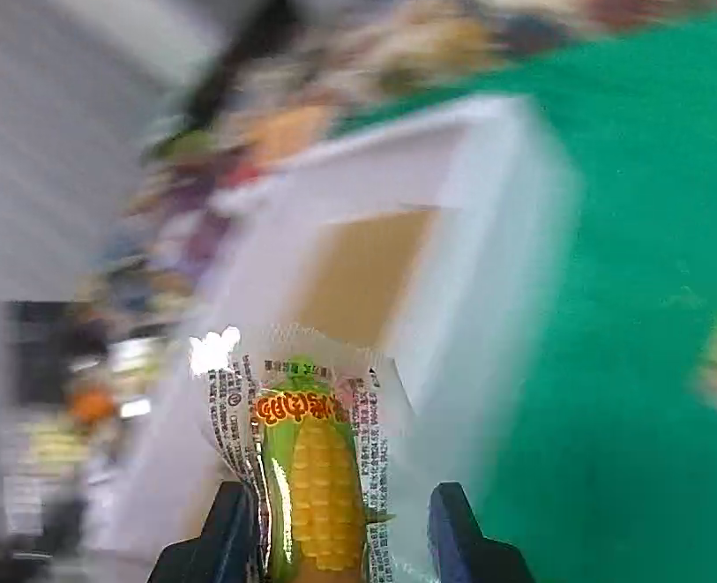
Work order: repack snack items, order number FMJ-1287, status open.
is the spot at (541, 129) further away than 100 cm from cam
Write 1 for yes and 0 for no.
0
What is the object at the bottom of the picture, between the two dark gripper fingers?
A plastic food packet with corn pictured on it
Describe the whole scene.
A clear plastic packet with a picture of corn on it is in front of the camera, between two dark gripper fingers. Behind it, blurred by motion, is a white open box on a bright green surface. Many colorful items that are too blurry to make out are piled in the background.
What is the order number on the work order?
FMJ-1287
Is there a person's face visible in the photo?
No, there is no face to be seen in the photo.
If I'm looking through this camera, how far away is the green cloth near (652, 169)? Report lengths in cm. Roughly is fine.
44 cm
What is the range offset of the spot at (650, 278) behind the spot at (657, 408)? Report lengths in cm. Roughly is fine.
6 cm
